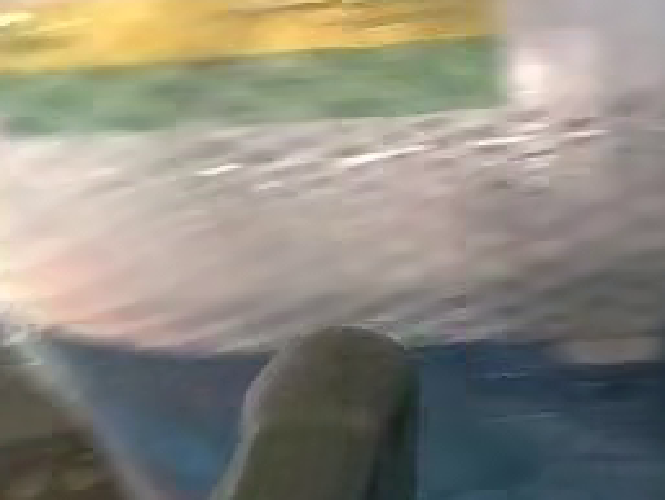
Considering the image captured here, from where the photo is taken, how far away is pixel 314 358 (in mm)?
88

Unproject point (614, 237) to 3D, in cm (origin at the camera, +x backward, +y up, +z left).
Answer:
(-18.5, 0.2, -5.1)

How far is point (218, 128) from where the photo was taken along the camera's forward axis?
0.18 metres

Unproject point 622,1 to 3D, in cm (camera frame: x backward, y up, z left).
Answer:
(-14.8, 3.6, -4.2)

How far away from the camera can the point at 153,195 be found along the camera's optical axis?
0.20 metres

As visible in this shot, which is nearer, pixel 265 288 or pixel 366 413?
pixel 366 413

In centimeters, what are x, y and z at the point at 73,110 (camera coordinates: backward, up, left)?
(-17.9, 2.2, 4.1)

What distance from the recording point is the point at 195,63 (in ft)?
0.54

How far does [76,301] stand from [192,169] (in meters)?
0.05

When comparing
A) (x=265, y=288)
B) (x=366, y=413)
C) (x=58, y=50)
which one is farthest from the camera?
(x=265, y=288)

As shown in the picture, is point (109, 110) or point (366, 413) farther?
point (109, 110)

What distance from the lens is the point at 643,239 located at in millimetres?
184

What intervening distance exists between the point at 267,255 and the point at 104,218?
30 millimetres

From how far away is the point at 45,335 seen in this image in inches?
9.38

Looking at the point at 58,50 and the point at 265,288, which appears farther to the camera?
the point at 265,288

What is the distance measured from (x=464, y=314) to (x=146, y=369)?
7.1 centimetres

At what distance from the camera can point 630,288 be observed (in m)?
0.20

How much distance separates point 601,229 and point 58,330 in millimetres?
119

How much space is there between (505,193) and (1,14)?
84 millimetres

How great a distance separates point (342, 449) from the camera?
7.4 centimetres

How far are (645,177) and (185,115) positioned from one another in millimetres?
77

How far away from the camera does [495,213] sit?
0.19m

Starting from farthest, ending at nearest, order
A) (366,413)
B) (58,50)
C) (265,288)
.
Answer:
(265,288)
(58,50)
(366,413)
